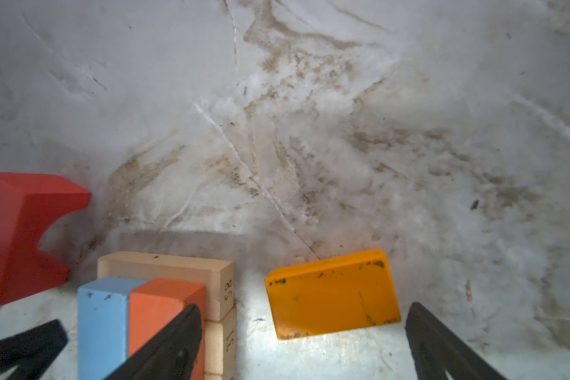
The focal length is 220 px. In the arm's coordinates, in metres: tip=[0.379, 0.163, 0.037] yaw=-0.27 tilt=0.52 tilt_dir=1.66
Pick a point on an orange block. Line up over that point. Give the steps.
Orange block: pixel (329, 295)
Going straight down, the gripper lands at: (305, 307)
Offset right in the picture ~ 0.011 m
Offset up in the picture ~ 0.005 m
Picture right, in the arm's axes = (cos(yaw), sin(yaw)) = (cos(-0.27), sin(-0.27)) = (0.964, -0.267)
Picture up, in the arm's axes = (-sin(yaw), cos(yaw)) = (0.267, 0.964)
Move = offset right * picture right + offset up * picture up = 0.011 * (0.964, -0.267) + 0.005 * (0.267, 0.964) = (0.012, 0.002) m
Target = tip + move = (0.379, 0.163) + (0.012, 0.002) = (0.391, 0.165) m
Distance to move = sqrt(0.012**2 + 0.002**2) = 0.012 m
Already lined up (within 0.02 m)? 0.012 < 0.02, so yes
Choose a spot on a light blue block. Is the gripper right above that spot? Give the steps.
Light blue block: pixel (101, 295)
Going straight down, the gripper lands at: (305, 307)
Offset right in the picture ~ -0.092 m
Offset up in the picture ~ 0.006 m
Picture right, in the arm's axes = (cos(yaw), sin(yaw)) = (cos(-0.27), sin(-0.27)) = (0.964, -0.267)
Picture up, in the arm's axes = (-sin(yaw), cos(yaw)) = (0.267, 0.964)
Move = offset right * picture right + offset up * picture up = -0.092 * (0.964, -0.267) + 0.006 * (0.267, 0.964) = (-0.087, 0.030) m
Target = tip + move = (0.379, 0.163) + (-0.087, 0.030) = (0.292, 0.193) m
Distance to move = sqrt((-0.087)**2 + 0.030**2) = 0.092 m
Lined up (within 0.02 m)? 0.092 >= 0.02, so no
